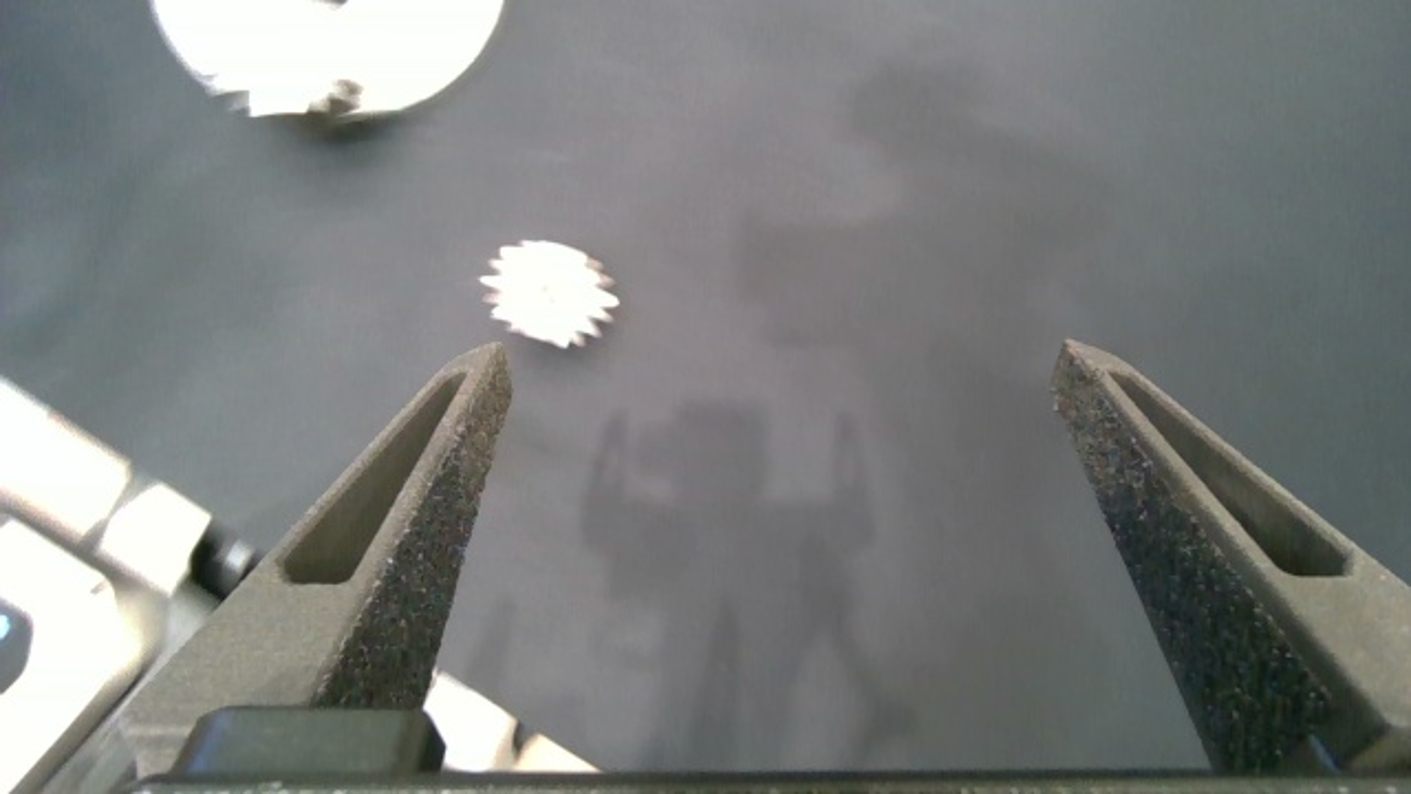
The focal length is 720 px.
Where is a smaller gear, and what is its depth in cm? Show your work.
Pixel: (552, 292)
Opposite edges: (492, 273), (614, 314)
Span in the image = sqrt((614 - 492)**2 + (314 - 273)**2) = 129 px
Real span ~ 5.5 cm
Depth = focal length * real span / span in the image = 720 * 5.5 / 129 = 30.7 cm
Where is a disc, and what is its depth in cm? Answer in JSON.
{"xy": [331, 45], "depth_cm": 32.2}
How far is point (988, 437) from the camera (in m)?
0.329
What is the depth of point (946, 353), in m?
0.328
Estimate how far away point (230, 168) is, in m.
0.325
